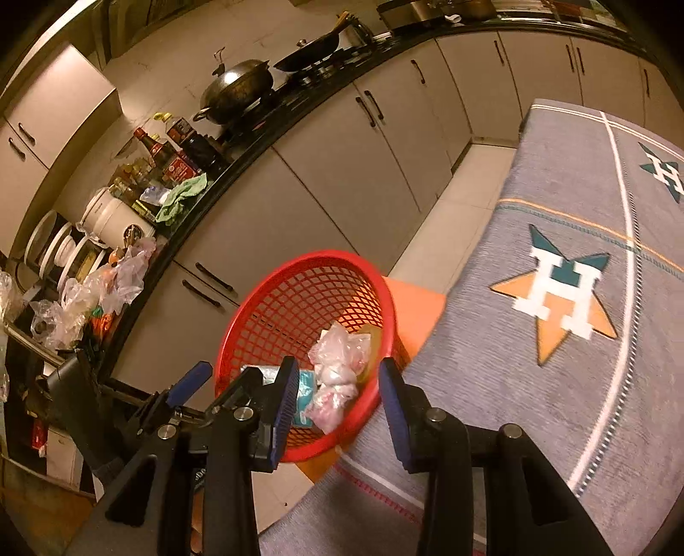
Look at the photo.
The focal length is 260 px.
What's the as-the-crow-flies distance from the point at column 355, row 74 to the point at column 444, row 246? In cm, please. 78
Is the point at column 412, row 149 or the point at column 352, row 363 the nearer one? point at column 352, row 363
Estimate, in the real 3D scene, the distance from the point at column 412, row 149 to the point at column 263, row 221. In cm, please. 72
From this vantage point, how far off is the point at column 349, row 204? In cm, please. 85
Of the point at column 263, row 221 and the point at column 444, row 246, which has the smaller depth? point at column 263, row 221
